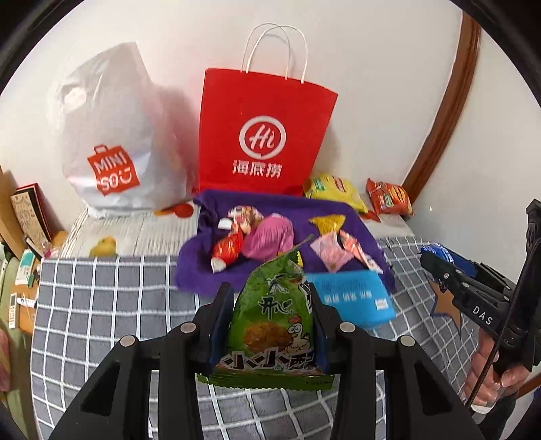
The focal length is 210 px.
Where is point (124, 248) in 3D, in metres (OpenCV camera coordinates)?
(-0.245, 0.023, 0.295)

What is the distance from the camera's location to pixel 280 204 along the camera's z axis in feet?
1.435

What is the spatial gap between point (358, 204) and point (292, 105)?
0.313 m

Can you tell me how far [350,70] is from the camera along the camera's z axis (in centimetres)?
33.5

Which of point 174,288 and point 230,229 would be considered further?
point 230,229

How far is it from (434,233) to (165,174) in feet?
2.605

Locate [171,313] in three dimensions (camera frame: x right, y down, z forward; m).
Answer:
(-0.127, 0.104, 0.241)

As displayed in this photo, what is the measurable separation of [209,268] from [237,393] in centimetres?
17.4

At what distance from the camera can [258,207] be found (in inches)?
16.85

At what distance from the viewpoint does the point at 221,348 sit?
0.268ft

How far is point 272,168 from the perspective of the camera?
0.390 meters

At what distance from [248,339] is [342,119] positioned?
1.712ft

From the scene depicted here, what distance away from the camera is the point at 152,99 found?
0.796ft

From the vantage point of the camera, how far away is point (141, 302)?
0.238 m

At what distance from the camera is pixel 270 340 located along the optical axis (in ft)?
0.277

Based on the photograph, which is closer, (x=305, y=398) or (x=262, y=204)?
(x=305, y=398)

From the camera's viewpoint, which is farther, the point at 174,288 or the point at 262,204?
the point at 262,204

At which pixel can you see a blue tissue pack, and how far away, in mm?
(351, 297), 248 mm

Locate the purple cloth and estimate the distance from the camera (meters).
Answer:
(290, 210), 0.445 meters
